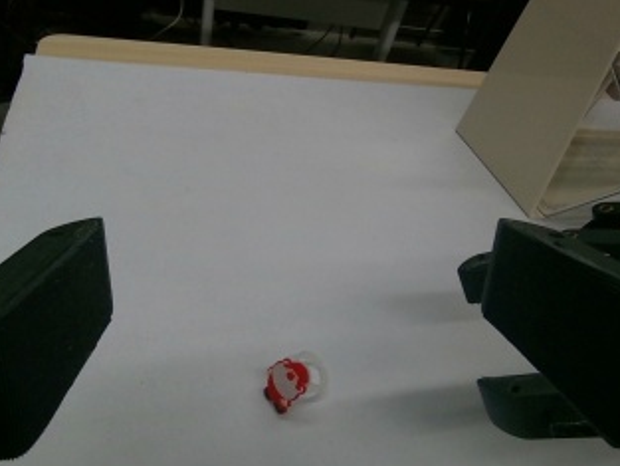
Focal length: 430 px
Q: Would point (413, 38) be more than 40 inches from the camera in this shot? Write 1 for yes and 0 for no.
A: 1
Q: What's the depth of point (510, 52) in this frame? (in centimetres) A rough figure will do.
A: 39 centimetres
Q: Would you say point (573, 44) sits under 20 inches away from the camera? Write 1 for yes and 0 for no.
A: 1
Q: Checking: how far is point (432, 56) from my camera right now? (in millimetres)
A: 1970 millimetres
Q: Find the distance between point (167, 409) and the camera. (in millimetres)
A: 190 millimetres
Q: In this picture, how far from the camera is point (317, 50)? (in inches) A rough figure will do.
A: 71 inches
